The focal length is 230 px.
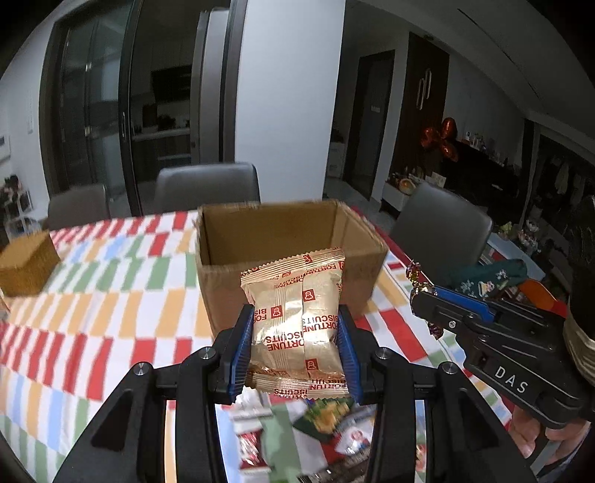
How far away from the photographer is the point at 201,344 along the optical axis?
29.5 centimetres

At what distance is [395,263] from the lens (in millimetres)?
502

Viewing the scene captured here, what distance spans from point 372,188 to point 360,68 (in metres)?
1.909

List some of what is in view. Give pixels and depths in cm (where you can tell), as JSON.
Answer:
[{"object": "striped tablecloth", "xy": [92, 316]}, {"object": "open cardboard box", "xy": [279, 232], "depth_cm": 37.8}]

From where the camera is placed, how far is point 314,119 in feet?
4.013

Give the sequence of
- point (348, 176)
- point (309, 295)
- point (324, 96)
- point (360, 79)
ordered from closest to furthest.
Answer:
point (309, 295) < point (324, 96) < point (360, 79) < point (348, 176)

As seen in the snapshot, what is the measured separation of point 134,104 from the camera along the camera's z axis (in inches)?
89.21

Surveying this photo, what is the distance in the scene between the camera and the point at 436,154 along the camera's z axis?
2.169m

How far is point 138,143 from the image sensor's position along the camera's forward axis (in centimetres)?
245.8

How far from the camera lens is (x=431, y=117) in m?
1.963

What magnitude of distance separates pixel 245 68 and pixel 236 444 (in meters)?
1.478

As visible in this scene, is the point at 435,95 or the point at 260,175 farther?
the point at 435,95

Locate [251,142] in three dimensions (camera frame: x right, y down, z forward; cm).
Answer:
(-25.4, -65.3, 122.8)

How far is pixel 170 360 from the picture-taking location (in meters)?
0.265

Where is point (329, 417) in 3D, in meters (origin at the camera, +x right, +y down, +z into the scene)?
(0.040, 0.189, 0.211)

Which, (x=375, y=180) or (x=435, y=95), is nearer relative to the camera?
(x=435, y=95)

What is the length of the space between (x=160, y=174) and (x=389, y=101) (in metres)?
2.627

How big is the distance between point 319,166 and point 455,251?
102.6 centimetres
